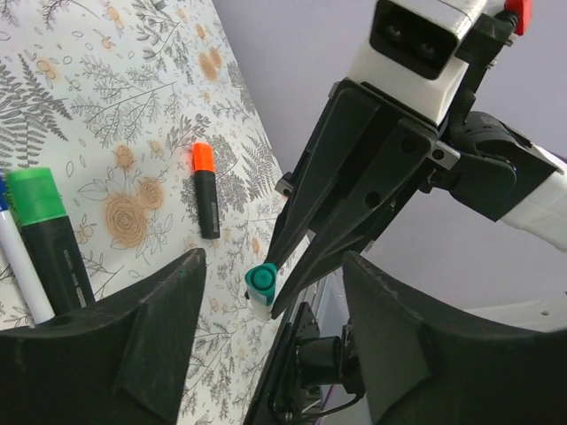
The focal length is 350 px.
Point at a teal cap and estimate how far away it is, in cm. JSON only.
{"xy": [260, 280], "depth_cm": 13.1}
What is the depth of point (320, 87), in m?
0.594
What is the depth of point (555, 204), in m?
0.261
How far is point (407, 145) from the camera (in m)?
0.177
